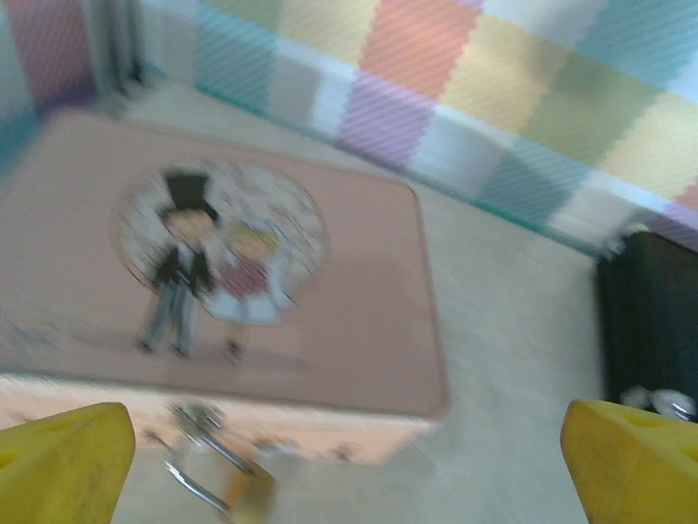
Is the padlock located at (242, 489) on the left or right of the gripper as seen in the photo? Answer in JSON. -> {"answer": "left"}
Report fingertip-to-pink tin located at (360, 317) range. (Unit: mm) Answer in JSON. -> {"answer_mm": 138}
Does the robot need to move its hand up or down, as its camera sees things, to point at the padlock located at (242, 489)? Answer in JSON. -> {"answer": "down"}
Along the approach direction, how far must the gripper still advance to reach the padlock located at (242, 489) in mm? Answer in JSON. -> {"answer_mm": 78}
